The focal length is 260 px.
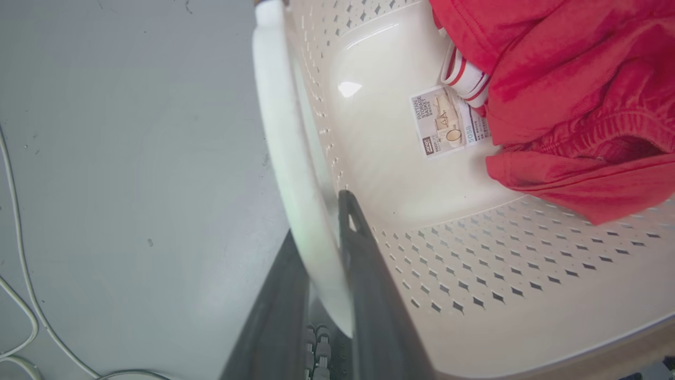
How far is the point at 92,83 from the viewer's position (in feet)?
0.99

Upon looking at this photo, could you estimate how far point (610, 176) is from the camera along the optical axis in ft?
0.67

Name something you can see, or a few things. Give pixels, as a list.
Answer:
- white side handle [285,143]

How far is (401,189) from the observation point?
288 millimetres

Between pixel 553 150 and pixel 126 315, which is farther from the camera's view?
pixel 126 315

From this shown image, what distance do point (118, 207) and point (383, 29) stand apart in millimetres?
373

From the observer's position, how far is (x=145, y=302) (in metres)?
0.32

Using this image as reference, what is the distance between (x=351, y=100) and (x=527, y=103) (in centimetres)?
16.0

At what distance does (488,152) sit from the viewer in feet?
0.91

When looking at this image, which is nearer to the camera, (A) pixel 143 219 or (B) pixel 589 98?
(B) pixel 589 98

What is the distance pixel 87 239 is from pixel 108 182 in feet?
0.28

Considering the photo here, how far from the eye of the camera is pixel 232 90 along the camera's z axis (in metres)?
0.30

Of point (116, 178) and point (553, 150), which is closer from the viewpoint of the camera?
point (553, 150)

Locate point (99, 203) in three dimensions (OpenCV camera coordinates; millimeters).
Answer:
(-296, 27, 314)

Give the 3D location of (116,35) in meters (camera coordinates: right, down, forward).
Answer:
(-0.262, -0.175, 0.295)

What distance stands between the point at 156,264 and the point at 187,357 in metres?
0.13

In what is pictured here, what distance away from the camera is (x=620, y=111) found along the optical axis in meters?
0.18

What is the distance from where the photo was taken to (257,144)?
0.998ft
